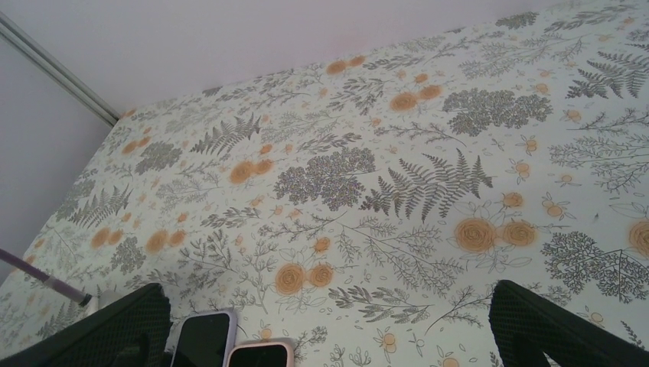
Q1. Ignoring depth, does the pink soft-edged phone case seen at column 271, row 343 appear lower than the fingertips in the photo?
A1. yes

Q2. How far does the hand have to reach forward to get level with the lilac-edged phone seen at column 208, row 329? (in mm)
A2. 198

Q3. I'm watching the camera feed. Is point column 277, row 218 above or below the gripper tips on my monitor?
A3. above

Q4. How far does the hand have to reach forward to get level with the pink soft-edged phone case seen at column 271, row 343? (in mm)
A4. 170

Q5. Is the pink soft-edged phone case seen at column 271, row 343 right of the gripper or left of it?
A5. left

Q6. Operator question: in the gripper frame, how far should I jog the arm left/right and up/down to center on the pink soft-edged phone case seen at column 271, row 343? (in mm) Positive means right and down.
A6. [-65, 229]

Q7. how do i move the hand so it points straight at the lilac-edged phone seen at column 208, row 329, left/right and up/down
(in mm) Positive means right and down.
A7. [-145, 243]

